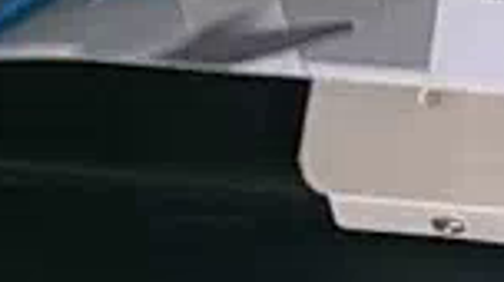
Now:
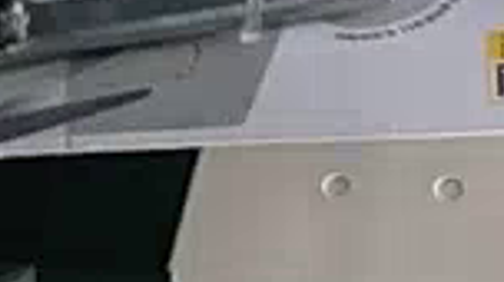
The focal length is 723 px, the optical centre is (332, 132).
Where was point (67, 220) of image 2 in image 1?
[199, 119]
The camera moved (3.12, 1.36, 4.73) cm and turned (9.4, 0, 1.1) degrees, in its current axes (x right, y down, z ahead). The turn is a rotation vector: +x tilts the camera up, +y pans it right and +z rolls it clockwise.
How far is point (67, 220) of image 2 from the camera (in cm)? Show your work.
Same point in image 1: (199, 119)
Lens distortion: small
With the camera's turn undone = (199, 119) rotated by (-9.4, 0, -1.1) degrees = (198, 241)
Parallax in x = 198 - 67 = 131 px
Pixels from centre = 198 - 332 = -134 px
Depth = (focal length * move right - pixels from centre * move ahead) / parallax = (723 * 3.12 - (-134) * 4.73) / 131 = (2255.76 - (-633.82)) / 131 = 2889.58 / 131 = 22.1 cm
